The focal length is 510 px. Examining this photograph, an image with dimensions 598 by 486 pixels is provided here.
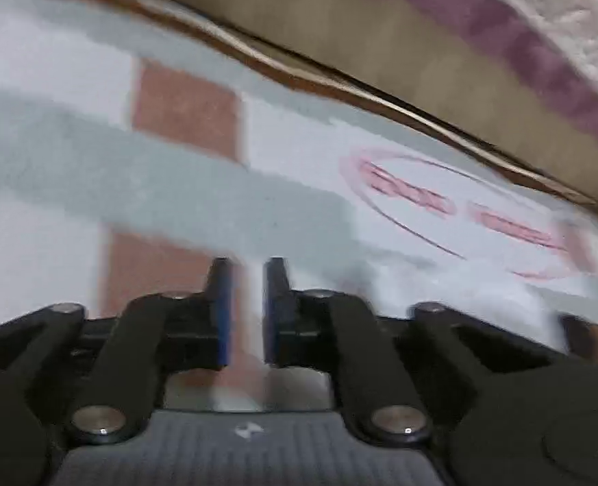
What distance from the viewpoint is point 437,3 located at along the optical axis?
0.32 m

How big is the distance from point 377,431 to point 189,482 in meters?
0.03

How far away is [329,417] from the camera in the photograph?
7.0 centimetres

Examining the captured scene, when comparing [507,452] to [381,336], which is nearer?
[507,452]

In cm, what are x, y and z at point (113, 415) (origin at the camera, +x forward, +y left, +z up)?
(6.5, 2.5, -2.5)

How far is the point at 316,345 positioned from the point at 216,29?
11.14 inches

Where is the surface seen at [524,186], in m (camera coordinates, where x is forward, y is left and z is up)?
(0.486, -0.234, 0.050)

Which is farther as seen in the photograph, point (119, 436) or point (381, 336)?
point (381, 336)

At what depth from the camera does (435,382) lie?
0.09 meters

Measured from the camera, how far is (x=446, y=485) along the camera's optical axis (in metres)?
0.06

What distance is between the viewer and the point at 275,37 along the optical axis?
13.18 inches

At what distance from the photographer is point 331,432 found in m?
0.07

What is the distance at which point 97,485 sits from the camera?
5.3 centimetres

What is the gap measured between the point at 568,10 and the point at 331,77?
0.666 ft

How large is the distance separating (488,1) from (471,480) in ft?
1.15

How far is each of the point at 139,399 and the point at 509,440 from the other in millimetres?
53

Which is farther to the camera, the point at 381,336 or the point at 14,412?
the point at 381,336

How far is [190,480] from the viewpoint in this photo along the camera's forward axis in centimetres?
5.6

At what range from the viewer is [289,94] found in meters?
0.35

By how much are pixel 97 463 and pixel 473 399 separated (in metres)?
0.06

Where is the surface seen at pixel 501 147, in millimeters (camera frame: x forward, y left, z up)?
(442, -191, 83)
